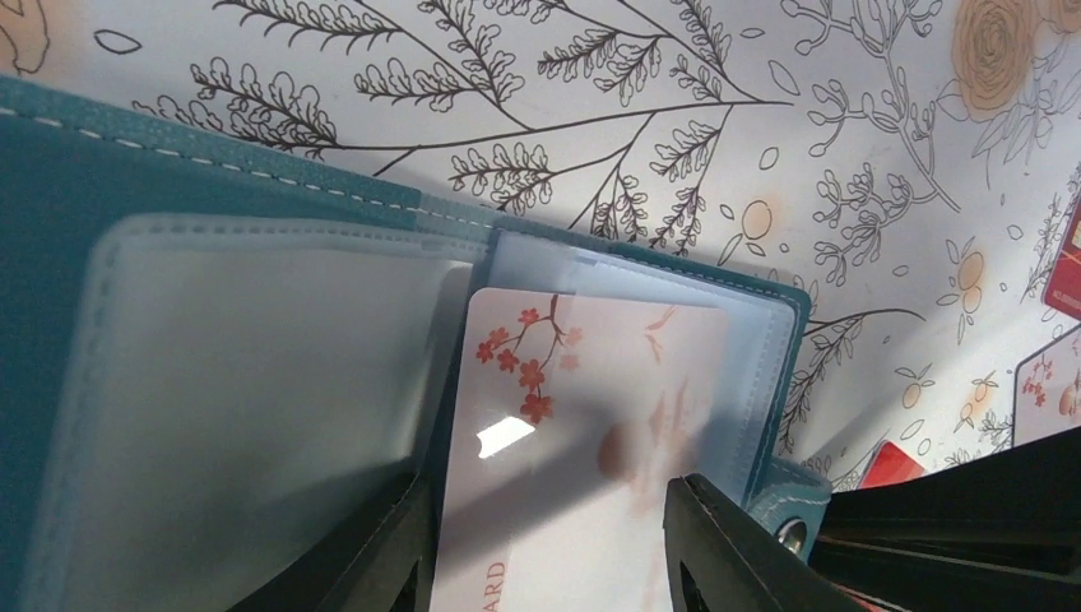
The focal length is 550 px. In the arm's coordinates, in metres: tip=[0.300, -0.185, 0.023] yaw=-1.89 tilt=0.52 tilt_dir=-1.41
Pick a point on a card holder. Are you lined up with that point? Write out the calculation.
Card holder: pixel (163, 217)
Where the gripper would land: (533, 481)
Error right in the picture ≈ -0.051 m
Error up in the picture ≈ 0.050 m
Picture right, in the arm's axes = (cos(yaw), sin(yaw)) = (cos(-1.89), sin(-1.89)) = (-0.314, -0.949)
Picture up, in the arm's axes = (-sin(yaw), cos(yaw)) = (0.949, -0.314)
Move = error right * picture right + error up * picture up = -0.051 * (-0.314, -0.949) + 0.050 * (0.949, -0.314) = (0.063, 0.033) m
New position = tip + move = (0.300, -0.185) + (0.063, 0.033) = (0.363, -0.152) m
Distance to move = sqrt(0.063^2 + 0.033^2) = 0.071 m
Lined up (within 0.02 m)? 0.071 >= 0.02, so no
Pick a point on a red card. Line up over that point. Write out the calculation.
Red card: pixel (895, 468)
Where the gripper would land: (533, 481)
Error right in the picture ≈ 0.128 m
Error up in the picture ≈ -0.034 m (measured in the arm's xy plane; from this camera angle, the point appears above the landing spot)
Picture right, in the arm's axes = (cos(yaw), sin(yaw)) = (cos(-1.89), sin(-1.89)) = (-0.314, -0.949)
Picture up, in the arm's axes = (-sin(yaw), cos(yaw)) = (0.949, -0.314)
Move = error right * picture right + error up * picture up = 0.128 * (-0.314, -0.949) + (-0.034) * (0.949, -0.314) = (-0.072, -0.111) m
New position = tip + move = (0.300, -0.185) + (-0.072, -0.111) = (0.228, -0.296) m
Distance to move = sqrt((-0.072)^2 + (-0.111)^2) = 0.132 m
Lined up before the move (within 0.02 m)? 0.132 >= 0.02, so no
